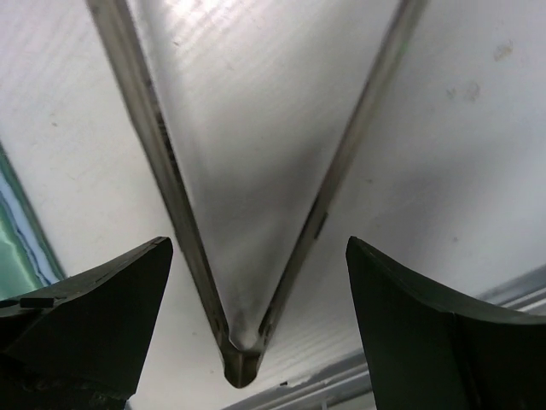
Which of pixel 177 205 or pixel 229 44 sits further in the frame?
pixel 177 205

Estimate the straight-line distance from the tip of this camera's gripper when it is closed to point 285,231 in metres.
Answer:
0.016

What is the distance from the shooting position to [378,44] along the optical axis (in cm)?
11.6

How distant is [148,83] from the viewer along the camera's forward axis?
0.414 ft

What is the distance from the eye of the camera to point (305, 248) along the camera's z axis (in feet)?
0.533

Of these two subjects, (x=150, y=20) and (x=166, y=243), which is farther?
(x=166, y=243)

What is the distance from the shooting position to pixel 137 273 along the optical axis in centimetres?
11.5

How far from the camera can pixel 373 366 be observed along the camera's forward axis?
0.115m

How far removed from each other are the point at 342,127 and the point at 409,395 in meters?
0.093

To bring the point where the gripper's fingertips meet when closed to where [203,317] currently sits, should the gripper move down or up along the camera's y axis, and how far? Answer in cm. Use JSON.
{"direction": "down", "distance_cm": 4.4}

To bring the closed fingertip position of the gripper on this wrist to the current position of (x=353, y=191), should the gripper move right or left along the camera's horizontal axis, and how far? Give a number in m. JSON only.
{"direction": "right", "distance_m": 0.041}

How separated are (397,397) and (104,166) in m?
0.141

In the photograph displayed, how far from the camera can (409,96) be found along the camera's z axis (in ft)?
0.406

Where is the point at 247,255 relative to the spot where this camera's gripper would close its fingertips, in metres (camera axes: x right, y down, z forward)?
(-0.006, 0.006, 0.017)

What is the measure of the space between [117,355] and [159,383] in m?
0.148

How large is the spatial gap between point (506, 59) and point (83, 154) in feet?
0.552

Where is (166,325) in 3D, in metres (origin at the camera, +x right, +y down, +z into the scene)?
(-0.063, 0.068, 0.196)

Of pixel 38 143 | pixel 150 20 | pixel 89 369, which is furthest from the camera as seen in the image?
pixel 38 143

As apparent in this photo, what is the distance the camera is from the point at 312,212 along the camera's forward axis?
152mm

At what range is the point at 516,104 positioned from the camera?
0.403ft

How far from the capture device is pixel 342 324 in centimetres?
18.7

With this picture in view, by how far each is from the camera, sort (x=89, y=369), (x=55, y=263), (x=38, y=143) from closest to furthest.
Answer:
(x=89, y=369), (x=38, y=143), (x=55, y=263)

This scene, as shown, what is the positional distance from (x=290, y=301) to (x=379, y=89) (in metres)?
0.114

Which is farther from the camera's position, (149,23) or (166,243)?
(166,243)

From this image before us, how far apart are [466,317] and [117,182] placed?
0.462 ft

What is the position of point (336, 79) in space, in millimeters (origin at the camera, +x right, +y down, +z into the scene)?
(23, -48, 122)

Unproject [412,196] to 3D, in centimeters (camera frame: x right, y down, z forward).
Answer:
(6.0, -0.6, 14.5)
